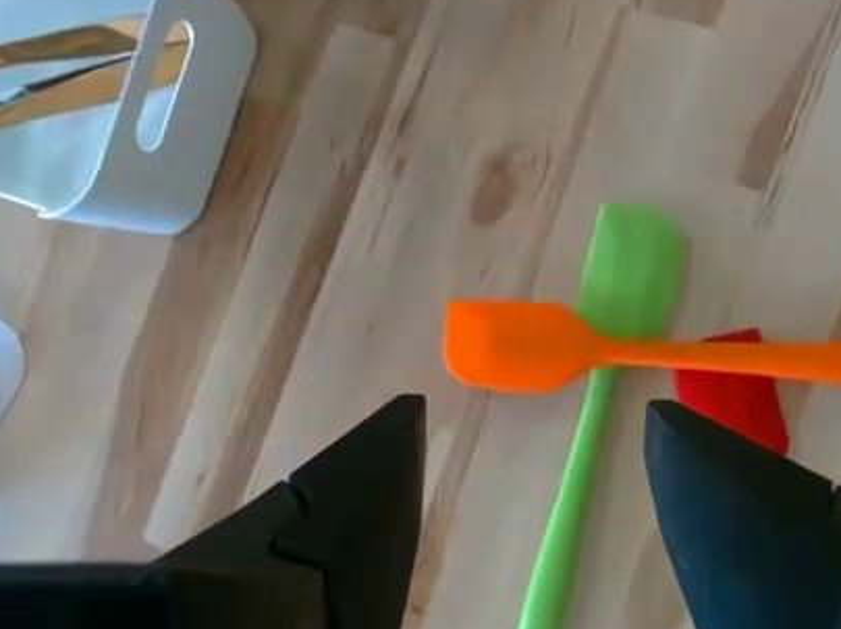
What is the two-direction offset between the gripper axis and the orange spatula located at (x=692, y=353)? It's 0.080 m right and 0.052 m down in the gripper's frame.
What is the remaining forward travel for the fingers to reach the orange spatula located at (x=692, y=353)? Roughly 0.155 m ahead of the tips.
